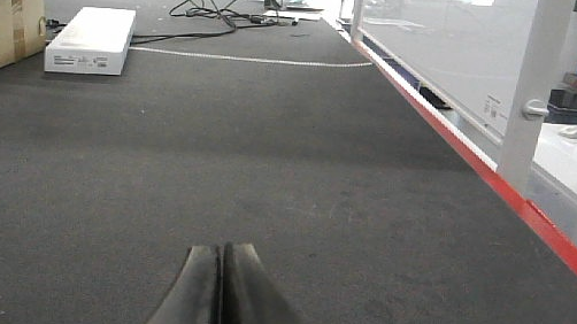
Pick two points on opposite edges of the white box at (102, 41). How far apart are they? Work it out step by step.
Physical size ≈ 14.4 cm
Endpoints: (55, 38), (128, 43)
Size in pixels = √((128 − 55)² + (43 − 38)²) = 73 px
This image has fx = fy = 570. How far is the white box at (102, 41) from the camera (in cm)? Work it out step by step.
Distance from the camera = focal length × physical size / size in pixels = 570 × 14.4 / 73 = 112.4 cm
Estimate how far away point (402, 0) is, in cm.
134.2
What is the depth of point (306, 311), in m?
0.432
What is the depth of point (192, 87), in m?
1.045
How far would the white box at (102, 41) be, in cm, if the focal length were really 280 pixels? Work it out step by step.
Distance from the camera = focal length × physical size / size in pixels = 280 × 14.4 / 73 = 55.2 cm
